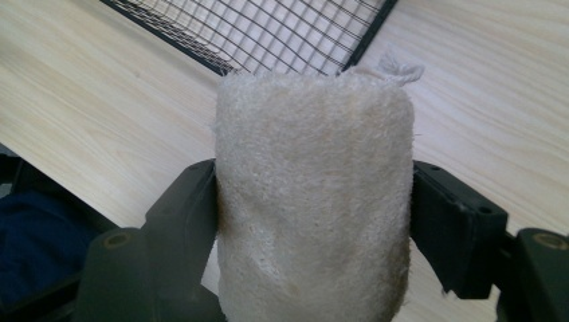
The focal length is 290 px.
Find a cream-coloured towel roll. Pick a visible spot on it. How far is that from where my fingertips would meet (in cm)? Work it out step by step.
Where the fingertips would meet: pixel (307, 177), depth ~ 11.2 cm
Cream-coloured towel roll: pixel (312, 201), depth ~ 7.4 cm
Forward = object depth - fingertip depth = 7.4 - 11.2 = -3.8 cm
Right of the fingertips ~ -0.2 cm
Down from the fingertips ~ 0.4 cm
Distance = sqrt(forward**2 + right**2 + down**2) = sqrt((-3.8)**2 + (-0.2)**2 + 0.4**2) = 3.8 cm
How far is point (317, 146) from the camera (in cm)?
7.2
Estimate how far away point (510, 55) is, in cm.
22.5
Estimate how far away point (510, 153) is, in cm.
23.4
